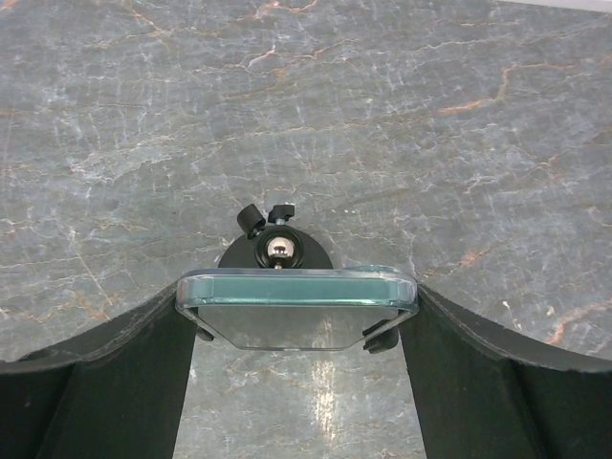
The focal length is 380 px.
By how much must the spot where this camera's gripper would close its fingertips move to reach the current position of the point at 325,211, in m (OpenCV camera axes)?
(0.023, -0.039, 0.230)

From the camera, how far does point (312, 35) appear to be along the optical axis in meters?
0.428

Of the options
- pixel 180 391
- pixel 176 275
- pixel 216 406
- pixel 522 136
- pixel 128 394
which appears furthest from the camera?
pixel 522 136

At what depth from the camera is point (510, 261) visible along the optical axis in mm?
384

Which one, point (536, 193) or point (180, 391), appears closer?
point (180, 391)

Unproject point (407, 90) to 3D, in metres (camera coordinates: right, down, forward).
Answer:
(0.117, -0.158, 0.422)

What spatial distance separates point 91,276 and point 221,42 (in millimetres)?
283

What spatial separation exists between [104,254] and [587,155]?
0.528m

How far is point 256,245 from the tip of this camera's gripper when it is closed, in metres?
0.046

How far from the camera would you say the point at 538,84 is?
44.0cm

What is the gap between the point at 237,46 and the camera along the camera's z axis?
1.363ft

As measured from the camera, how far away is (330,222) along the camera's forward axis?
37.7 cm

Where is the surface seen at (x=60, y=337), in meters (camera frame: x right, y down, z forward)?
(-0.217, 0.095, 0.329)

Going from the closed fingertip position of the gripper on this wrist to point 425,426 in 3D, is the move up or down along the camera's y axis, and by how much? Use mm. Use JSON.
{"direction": "down", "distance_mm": 39}

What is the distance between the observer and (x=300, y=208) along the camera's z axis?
377 mm

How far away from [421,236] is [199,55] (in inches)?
12.14

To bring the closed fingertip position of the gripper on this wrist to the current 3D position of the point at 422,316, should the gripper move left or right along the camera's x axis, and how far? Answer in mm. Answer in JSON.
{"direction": "right", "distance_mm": 38}

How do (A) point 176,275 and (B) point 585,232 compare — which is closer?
(A) point 176,275

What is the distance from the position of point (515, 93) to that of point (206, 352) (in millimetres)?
443

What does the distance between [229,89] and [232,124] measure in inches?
1.67

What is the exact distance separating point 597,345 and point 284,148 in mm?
373

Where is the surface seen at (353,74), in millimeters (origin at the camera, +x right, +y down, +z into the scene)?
(55, -176, 420)

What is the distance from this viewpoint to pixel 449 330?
92mm

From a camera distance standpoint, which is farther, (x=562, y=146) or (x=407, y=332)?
(x=562, y=146)

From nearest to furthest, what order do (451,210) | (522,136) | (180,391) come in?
(180,391), (451,210), (522,136)

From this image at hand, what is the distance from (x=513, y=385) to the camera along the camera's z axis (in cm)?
6.5

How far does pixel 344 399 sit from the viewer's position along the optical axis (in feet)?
1.109
